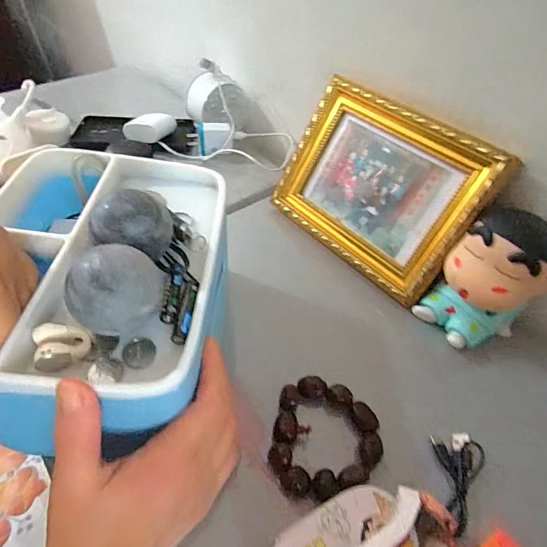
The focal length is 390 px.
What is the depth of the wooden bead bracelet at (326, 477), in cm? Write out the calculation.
Endpoints: (316, 375), (316, 503)
True size ≈ 9.5 cm
Size in pixels = 503 − 375 = 128 px
Depth = focal length × true size / size in pixels = 390 × 9.5 / 128 = 28.9 cm
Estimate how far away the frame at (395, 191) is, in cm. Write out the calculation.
Endpoints: (297, 144), (466, 231)
True size ≈ 19.3 cm
Size in pixels = √((466 − 297)² + (231 − 144)²) = 190 px
Depth = focal length × true size / size in pixels = 390 × 19.3 / 190 = 39.6 cm
